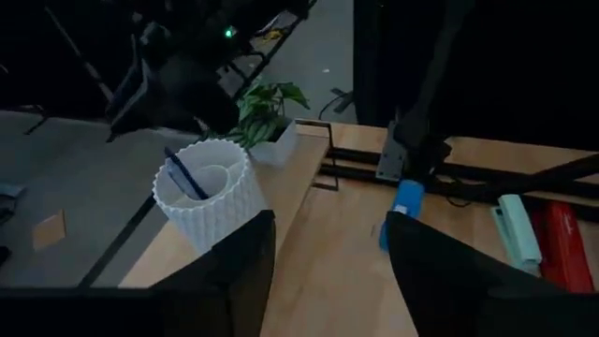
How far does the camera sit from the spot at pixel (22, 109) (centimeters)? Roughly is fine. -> 274 cm
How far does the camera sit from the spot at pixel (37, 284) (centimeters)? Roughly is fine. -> 151 cm
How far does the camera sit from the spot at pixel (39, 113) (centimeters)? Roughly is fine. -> 273 cm
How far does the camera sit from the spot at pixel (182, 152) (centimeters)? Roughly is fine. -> 39 cm
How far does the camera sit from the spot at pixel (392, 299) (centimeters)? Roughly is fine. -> 49 cm
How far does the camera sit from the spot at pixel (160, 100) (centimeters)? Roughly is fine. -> 27 cm
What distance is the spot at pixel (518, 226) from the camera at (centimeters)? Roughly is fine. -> 49 cm
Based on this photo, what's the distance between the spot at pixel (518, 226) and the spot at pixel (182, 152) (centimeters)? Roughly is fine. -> 53 cm
